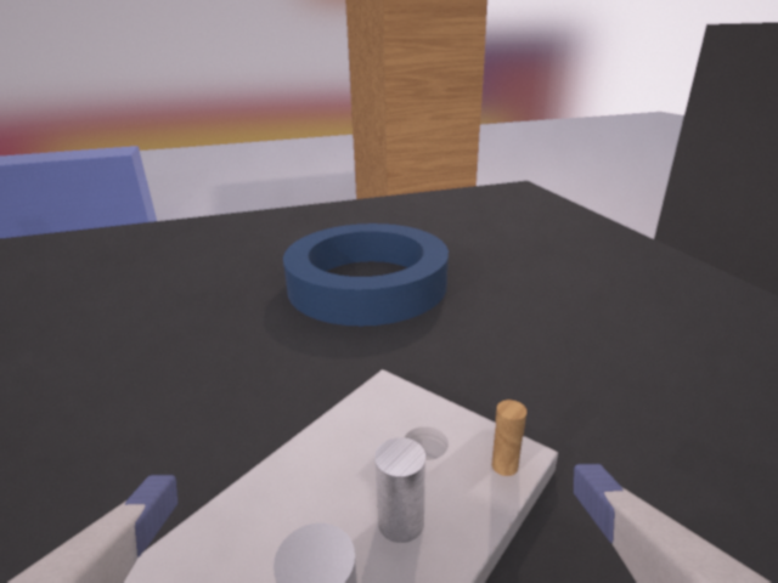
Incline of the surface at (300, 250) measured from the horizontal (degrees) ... 0
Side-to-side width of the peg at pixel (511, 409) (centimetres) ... 1.0
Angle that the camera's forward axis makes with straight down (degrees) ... 62
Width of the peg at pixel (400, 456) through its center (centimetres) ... 1.5
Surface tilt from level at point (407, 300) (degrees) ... 90
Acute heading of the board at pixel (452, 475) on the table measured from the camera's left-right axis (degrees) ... 51
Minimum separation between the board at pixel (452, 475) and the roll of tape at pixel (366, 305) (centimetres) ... 5.7
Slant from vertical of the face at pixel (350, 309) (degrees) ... 0
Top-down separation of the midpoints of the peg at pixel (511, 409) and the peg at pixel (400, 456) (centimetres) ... 4.5
